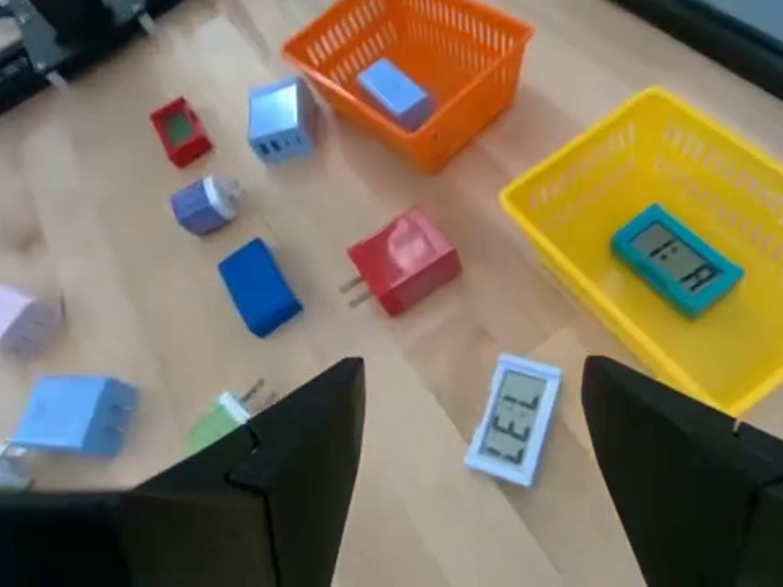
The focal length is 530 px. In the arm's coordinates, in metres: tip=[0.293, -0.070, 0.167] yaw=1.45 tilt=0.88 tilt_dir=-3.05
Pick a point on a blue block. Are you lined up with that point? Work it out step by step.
Blue block: pixel (258, 286)
Going straight down, the gripper lands at: (542, 495)
Offset right in the picture ≈ -0.167 m
Offset up in the picture ≈ 0.131 m
Picture right, in the arm's axes = (cos(yaw), sin(yaw)) = (cos(1.45), sin(1.45)) = (0.121, 0.993)
Picture up, in the arm's axes = (-sin(yaw), cos(yaw)) = (-0.993, 0.121)
Move = offset right * picture right + offset up * picture up = -0.167 * (0.121, 0.993) + 0.131 * (-0.993, 0.121) = (-0.150, -0.150) m
Goal = tip + move = (0.293, -0.070) + (-0.150, -0.150) = (0.143, -0.220) m
Distance to move = sqrt((-0.150)^2 + (-0.150)^2) = 0.212 m
Lined up (within 0.02 m)? 0.212 >= 0.02, so no
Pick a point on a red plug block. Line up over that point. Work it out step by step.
Red plug block: pixel (398, 260)
Going straight down, the gripper lands at: (542, 495)
Offset right in the picture ≈ -0.069 m
Offset up in the picture ≈ 0.132 m
Picture right, in the arm's axes = (cos(yaw), sin(yaw)) = (cos(1.45), sin(1.45)) = (0.121, 0.993)
Picture up, in the arm's axes = (-sin(yaw), cos(yaw)) = (-0.993, 0.121)
Move = offset right * picture right + offset up * picture up = -0.069 * (0.121, 0.993) + 0.132 * (-0.993, 0.121) = (-0.139, -0.053) m
Goal = tip + move = (0.293, -0.070) + (-0.139, -0.053) = (0.154, -0.123) m
Distance to move = sqrt((-0.139)^2 + (-0.053)^2) = 0.149 m
Lined up already (within 0.02 m)? 0.149 >= 0.02, so no
